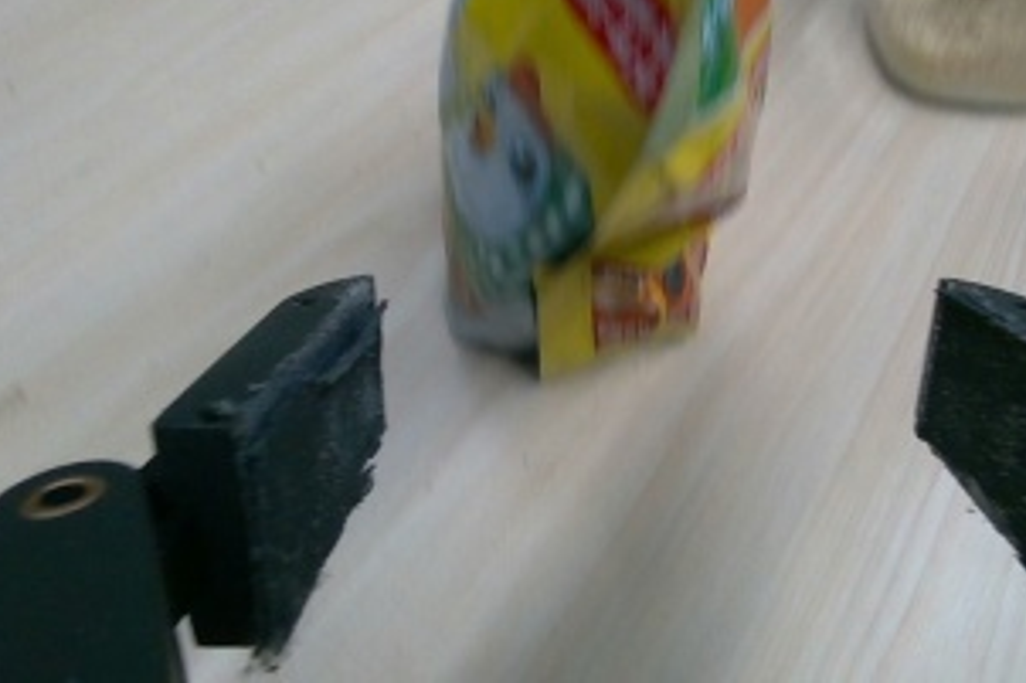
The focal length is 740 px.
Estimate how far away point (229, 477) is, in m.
0.07
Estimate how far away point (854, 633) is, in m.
0.17
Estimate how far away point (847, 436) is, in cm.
19.5
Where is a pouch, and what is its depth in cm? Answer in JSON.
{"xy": [599, 124], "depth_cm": 12.4}
